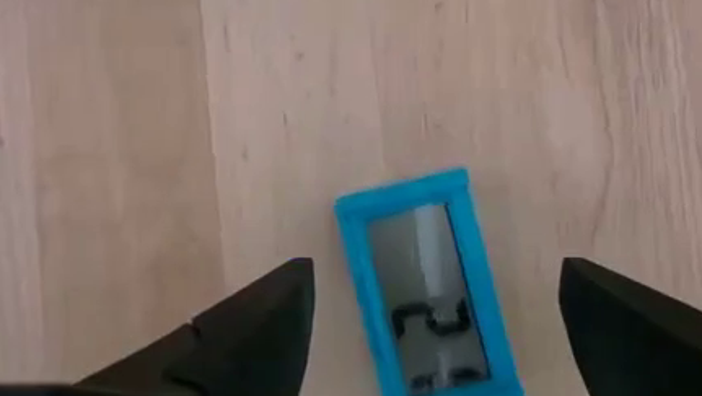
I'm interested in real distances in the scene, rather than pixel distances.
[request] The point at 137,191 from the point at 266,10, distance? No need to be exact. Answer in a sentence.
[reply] I'd say 62 mm.
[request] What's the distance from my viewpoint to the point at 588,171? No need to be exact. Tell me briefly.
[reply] Close to 150 mm.
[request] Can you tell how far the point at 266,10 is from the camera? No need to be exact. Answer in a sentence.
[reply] I'd estimate 152 mm.
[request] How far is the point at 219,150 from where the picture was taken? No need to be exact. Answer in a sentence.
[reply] It's 150 mm away.
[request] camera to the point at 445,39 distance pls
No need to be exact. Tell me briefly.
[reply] Depth: 152 mm.
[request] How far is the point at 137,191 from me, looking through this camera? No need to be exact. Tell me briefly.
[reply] About 149 mm.
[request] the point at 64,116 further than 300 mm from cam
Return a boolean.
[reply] False
